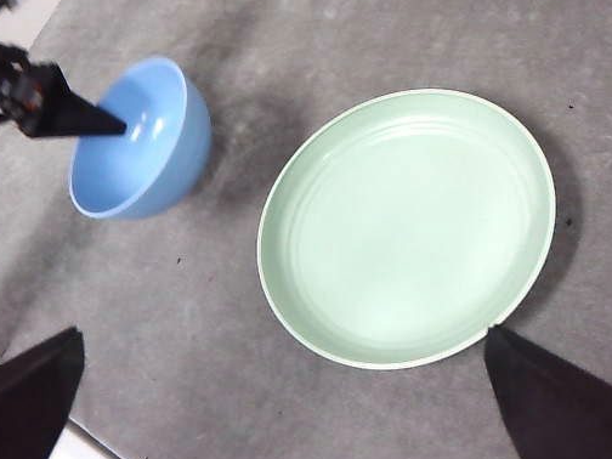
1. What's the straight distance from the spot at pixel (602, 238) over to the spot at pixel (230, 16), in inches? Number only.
17.0
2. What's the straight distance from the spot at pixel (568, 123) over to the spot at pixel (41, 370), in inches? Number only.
13.7
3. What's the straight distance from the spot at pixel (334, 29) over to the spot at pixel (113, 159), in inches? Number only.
9.1
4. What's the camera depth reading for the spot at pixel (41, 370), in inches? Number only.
4.0
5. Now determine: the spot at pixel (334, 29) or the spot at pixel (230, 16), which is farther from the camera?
spot at pixel (230, 16)
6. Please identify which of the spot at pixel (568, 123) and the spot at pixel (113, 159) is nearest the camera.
spot at pixel (568, 123)
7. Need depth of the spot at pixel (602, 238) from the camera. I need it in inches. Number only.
12.6
